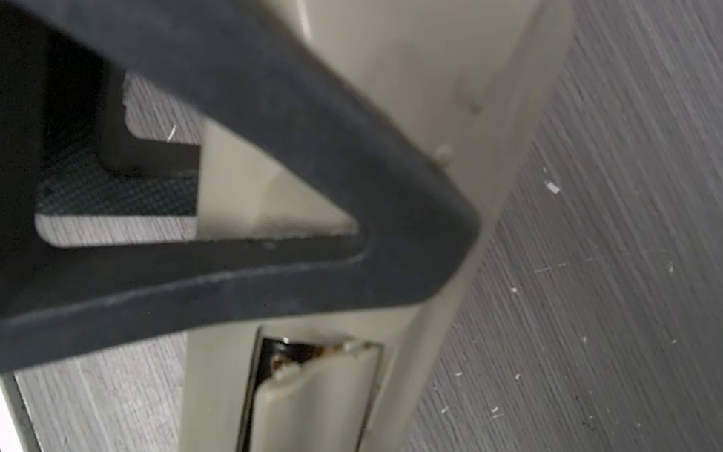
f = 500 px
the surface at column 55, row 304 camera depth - 6cm.
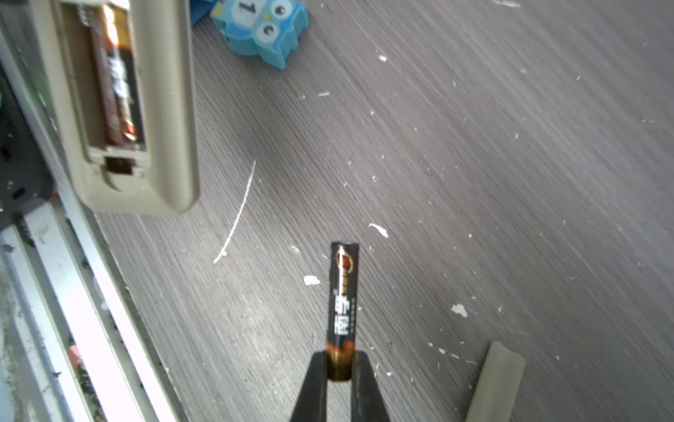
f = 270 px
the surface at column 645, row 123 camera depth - 21cm.
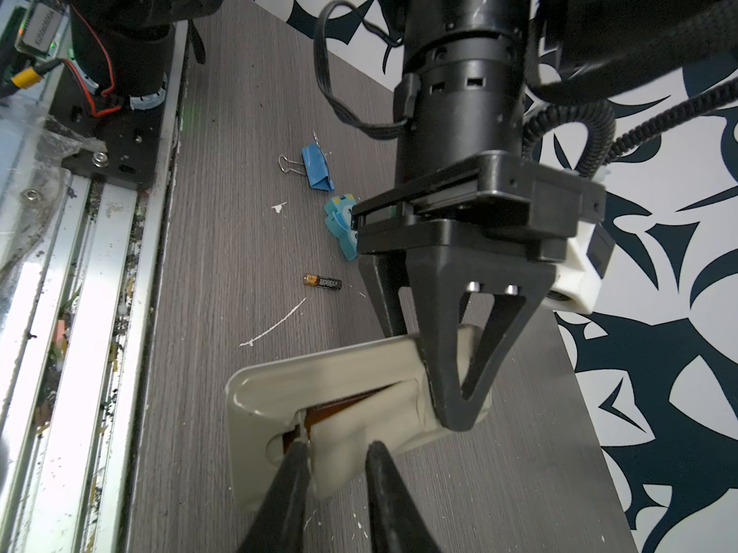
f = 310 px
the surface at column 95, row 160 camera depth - 22cm.
